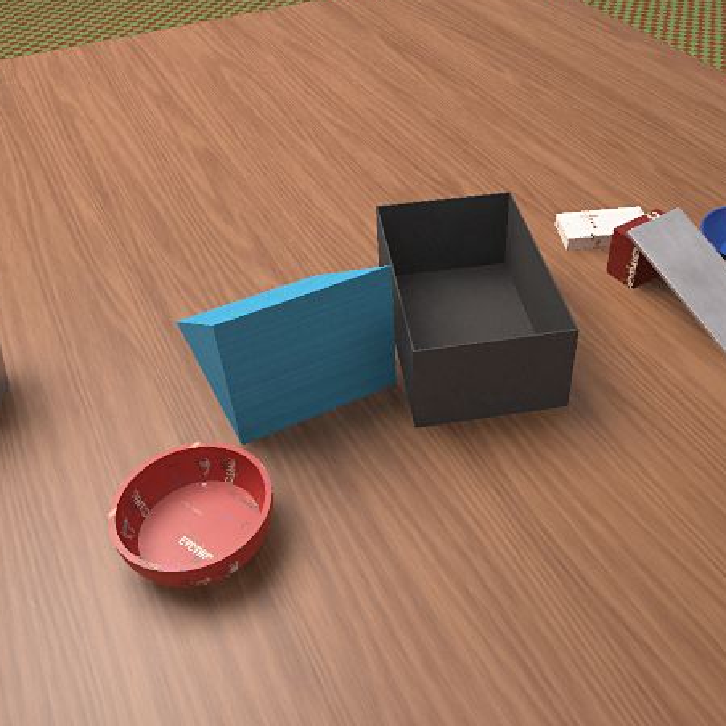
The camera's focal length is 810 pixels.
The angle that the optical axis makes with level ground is 43°.
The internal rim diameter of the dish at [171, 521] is 9.8 centimeters.
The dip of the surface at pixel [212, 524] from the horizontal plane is 0°.
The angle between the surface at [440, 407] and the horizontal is 90°.
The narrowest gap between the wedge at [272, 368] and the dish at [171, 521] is 2.8 centimeters.
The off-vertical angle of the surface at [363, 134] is 90°.
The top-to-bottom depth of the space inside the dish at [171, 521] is 3.0 centimeters.
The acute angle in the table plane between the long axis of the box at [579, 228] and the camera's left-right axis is 5°.
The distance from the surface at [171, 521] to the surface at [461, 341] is 28.5 centimeters.
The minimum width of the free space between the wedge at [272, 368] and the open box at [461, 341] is 0.6 centimeters.
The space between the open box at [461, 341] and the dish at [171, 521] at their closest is 12.4 centimeters.
